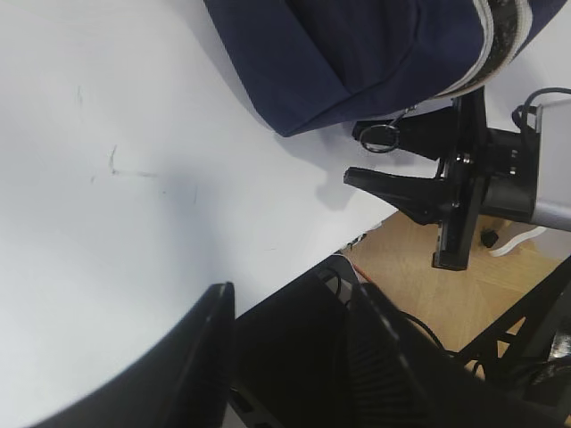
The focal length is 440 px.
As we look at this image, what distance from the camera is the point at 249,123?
0.35 metres

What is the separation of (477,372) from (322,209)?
0.37m

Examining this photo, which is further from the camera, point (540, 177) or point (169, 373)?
point (540, 177)

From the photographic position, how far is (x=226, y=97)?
0.34 m

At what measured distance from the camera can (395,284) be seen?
4.304 ft

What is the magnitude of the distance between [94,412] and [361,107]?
22.7 cm

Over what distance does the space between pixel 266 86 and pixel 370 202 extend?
6.06 inches

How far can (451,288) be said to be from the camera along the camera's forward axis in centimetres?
140.5

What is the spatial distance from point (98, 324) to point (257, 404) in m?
0.45

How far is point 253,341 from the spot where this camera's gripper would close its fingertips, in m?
0.59

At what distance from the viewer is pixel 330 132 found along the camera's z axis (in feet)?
1.24

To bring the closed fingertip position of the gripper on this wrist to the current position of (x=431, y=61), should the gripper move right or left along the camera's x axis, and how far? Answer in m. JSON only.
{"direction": "right", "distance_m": 0.067}

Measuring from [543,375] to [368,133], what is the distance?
1.312 feet

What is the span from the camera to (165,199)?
1.059ft

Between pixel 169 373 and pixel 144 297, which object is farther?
pixel 144 297

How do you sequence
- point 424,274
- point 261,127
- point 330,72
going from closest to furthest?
point 330,72
point 261,127
point 424,274

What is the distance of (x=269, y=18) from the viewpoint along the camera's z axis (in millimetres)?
256

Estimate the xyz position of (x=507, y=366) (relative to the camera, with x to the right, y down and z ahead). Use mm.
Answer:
(267, 201, 535)

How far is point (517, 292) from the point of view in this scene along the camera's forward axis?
1527mm

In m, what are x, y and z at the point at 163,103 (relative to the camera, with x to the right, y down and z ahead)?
(-0.088, -0.069, 0.319)

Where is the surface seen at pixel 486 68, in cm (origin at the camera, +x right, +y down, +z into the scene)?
(10.7, -7.0, 23.7)

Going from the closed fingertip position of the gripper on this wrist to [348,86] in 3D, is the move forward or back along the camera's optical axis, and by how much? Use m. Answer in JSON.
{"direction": "forward", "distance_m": 0.131}

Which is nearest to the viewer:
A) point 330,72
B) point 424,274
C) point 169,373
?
point 169,373

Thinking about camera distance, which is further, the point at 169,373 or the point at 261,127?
the point at 261,127

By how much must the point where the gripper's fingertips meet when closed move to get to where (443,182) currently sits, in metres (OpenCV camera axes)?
(0.092, -0.042, 0.143)

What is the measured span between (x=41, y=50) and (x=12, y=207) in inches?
4.15

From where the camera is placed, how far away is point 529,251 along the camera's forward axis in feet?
5.04
